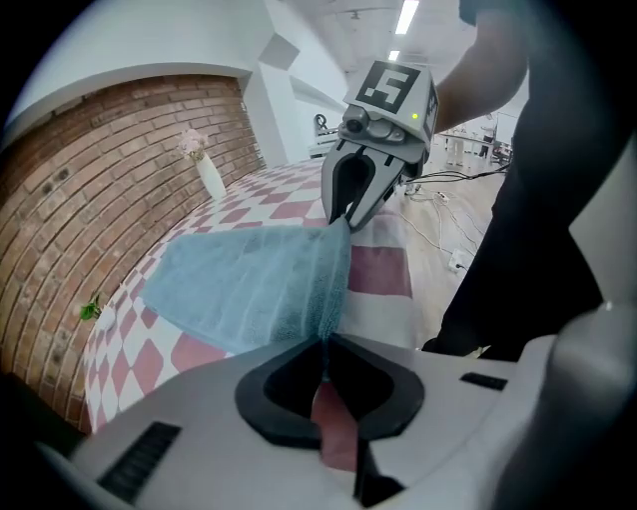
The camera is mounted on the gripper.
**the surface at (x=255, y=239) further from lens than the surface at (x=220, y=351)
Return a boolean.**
true

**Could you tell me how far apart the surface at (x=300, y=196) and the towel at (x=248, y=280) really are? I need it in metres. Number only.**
0.251

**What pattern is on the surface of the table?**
The table is covered with a red and white checkered pattern.

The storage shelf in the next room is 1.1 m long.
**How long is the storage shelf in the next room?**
The storage shelf in the next room is 1.1 m long.

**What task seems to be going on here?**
Two grippers seem to be folding or straightening a blue towel.

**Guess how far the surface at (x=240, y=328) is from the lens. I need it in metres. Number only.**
0.131

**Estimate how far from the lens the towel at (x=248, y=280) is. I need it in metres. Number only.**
0.161

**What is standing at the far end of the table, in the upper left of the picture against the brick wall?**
A white vase with pale pink flowers

